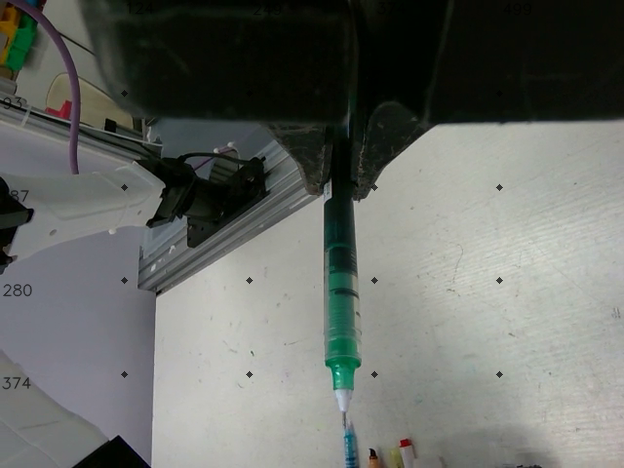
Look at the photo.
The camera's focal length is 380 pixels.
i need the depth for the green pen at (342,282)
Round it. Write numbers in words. Eleven centimetres
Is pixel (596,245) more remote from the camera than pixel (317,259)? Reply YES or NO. NO
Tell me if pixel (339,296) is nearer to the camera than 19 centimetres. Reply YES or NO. YES
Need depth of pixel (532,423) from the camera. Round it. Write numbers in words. Twenty-six centimetres
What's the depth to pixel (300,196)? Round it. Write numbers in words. Forty-nine centimetres
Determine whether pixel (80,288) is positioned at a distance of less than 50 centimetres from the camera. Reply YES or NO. NO
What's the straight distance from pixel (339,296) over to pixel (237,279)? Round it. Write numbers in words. Forty-five centimetres
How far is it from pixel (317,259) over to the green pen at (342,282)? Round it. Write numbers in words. Thirty-three centimetres
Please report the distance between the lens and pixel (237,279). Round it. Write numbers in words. Fifty-four centimetres
